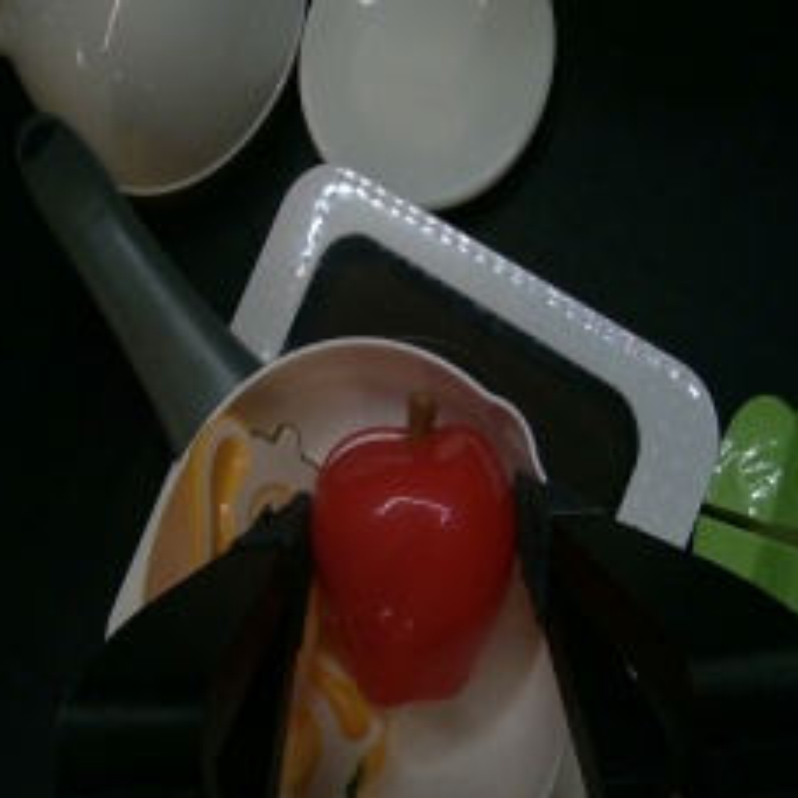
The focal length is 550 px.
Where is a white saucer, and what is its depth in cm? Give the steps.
Position in the image: (428, 99)
Opposite edges: (306, 105), (540, 105)
Size in pixels = 540 - 306 = 234 px
Actual size ~ 9.3 cm
Depth = focal length * actual size / size in pixels = 550 * 9.3 / 234 = 21.9 cm
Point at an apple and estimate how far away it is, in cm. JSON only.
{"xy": [414, 523], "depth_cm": 12.1}
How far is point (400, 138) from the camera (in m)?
0.22
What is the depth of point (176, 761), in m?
0.07
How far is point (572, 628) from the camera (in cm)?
11.8
